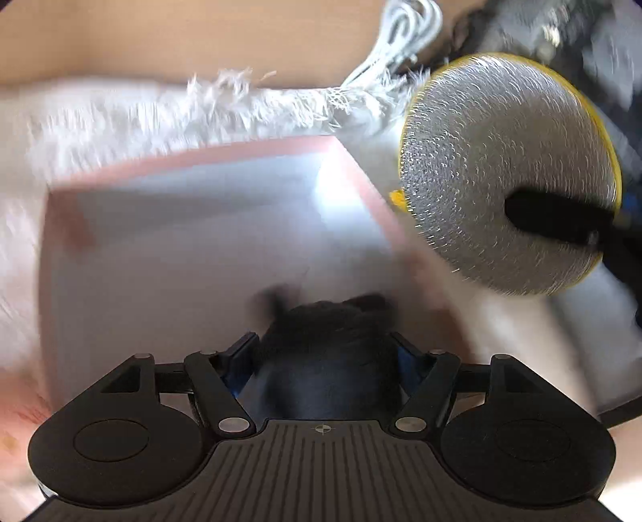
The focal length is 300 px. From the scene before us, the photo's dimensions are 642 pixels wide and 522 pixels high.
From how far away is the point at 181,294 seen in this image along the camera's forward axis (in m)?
0.170

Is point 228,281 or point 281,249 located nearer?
point 228,281

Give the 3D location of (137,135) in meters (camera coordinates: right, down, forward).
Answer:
(-0.135, -0.095, 0.174)

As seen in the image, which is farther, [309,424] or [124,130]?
[124,130]

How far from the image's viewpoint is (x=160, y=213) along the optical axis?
0.176m

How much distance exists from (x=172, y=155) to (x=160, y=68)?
0.120 m

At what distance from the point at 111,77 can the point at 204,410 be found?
25.8 cm

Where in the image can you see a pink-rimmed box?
(353, 168)

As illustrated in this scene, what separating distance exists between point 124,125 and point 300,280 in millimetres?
176

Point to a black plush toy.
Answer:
(327, 353)

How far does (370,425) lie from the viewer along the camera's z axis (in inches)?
2.38

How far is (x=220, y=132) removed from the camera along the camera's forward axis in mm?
200

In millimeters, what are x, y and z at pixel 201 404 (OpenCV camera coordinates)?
(-30, 36, 66)

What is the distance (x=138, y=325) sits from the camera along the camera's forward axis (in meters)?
0.151

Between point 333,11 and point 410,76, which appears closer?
point 333,11

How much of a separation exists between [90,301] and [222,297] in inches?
3.58

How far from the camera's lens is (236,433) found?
58 mm

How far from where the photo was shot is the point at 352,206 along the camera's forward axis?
0.219 m

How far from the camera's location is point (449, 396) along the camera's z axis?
0.071 metres
